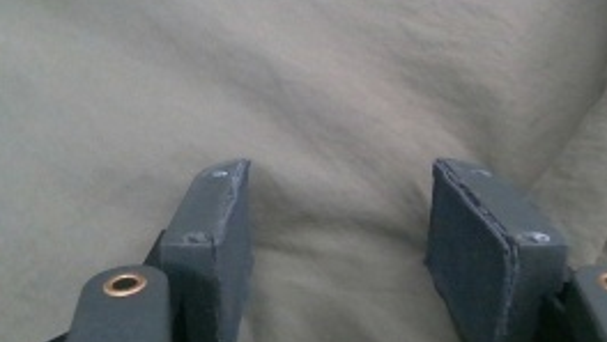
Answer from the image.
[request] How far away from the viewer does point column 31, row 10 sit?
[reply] 14.8 centimeters
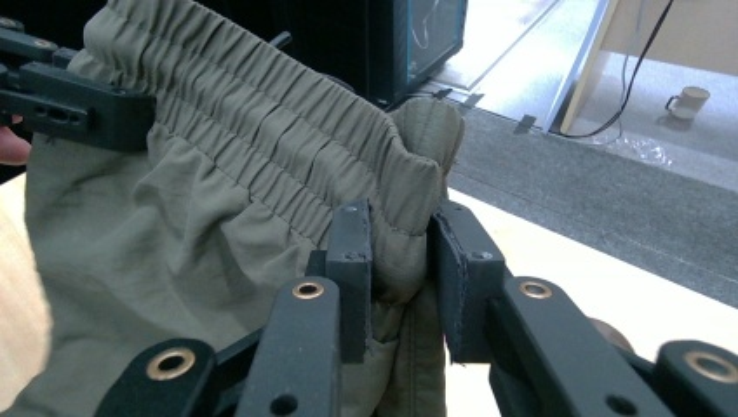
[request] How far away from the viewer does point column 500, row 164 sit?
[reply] 132.3 centimeters
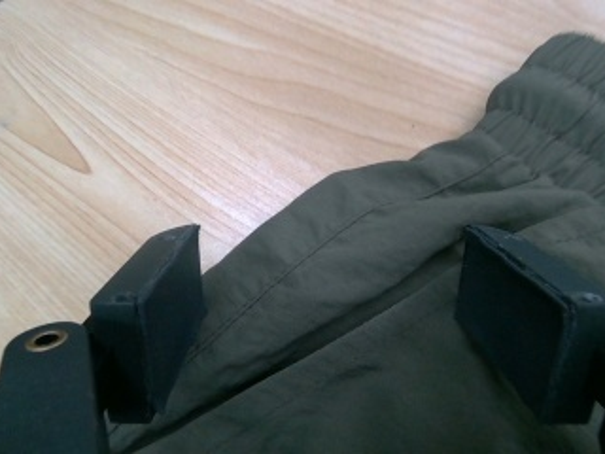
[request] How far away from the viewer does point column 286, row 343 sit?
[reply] 9.7 centimeters
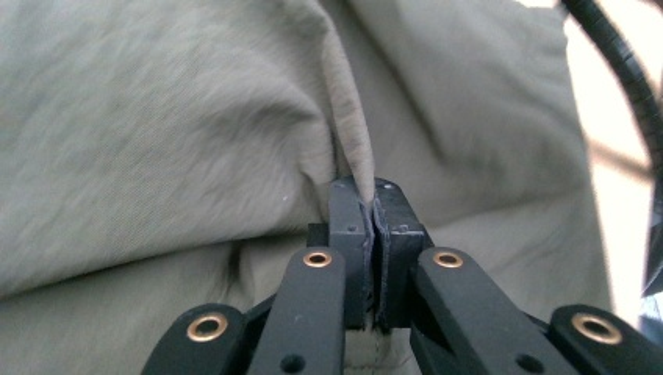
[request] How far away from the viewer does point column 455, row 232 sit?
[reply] 14.1 centimeters
